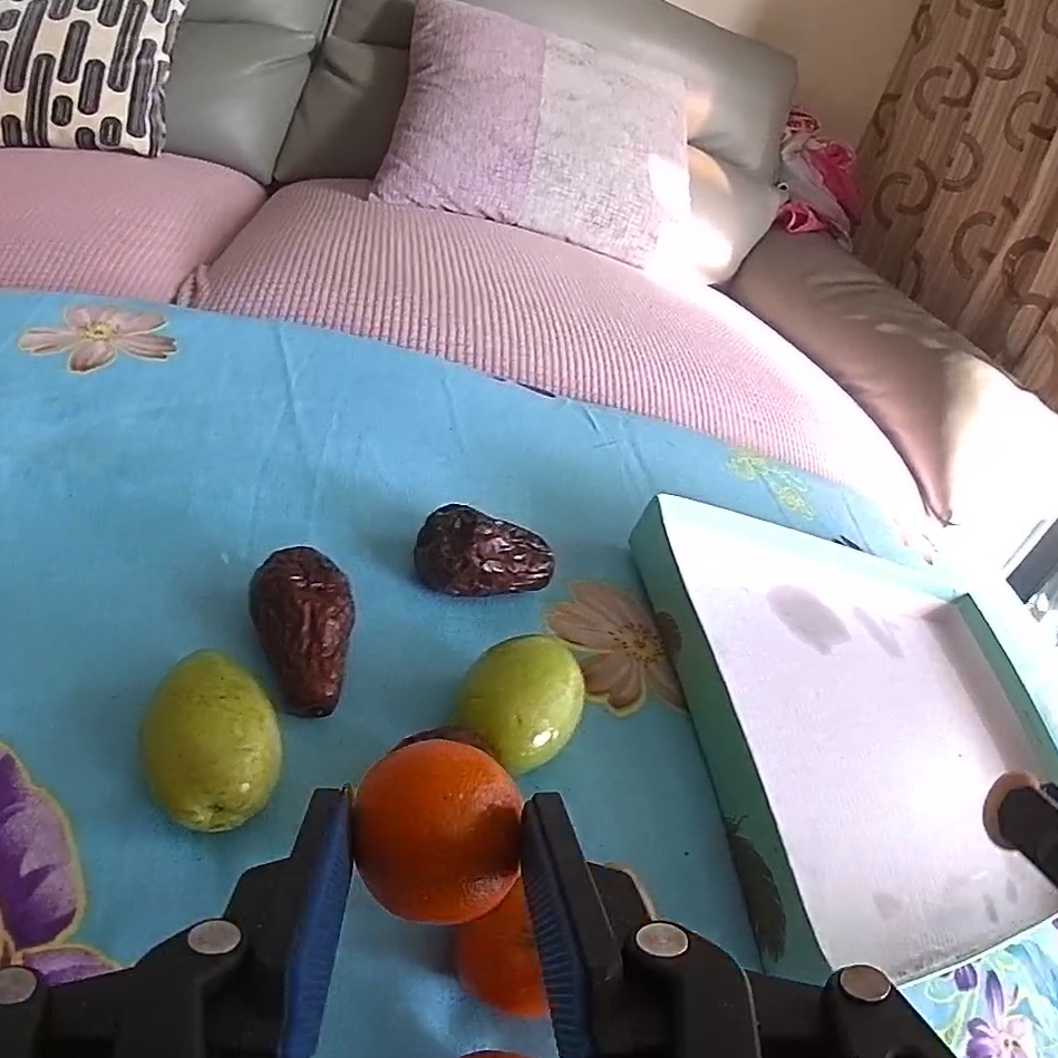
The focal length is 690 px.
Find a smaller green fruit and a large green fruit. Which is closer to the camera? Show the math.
Smaller green fruit: pixel (525, 686), depth ≈ 20.1 cm
Large green fruit: pixel (209, 736), depth ≈ 16.1 cm
Depths: 16.1 < 20.1
Closer to the camera: large green fruit
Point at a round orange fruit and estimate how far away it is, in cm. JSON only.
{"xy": [494, 947], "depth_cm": 15.3}
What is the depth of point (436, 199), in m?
0.65
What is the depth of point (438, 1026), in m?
0.15
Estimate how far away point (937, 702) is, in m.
0.32
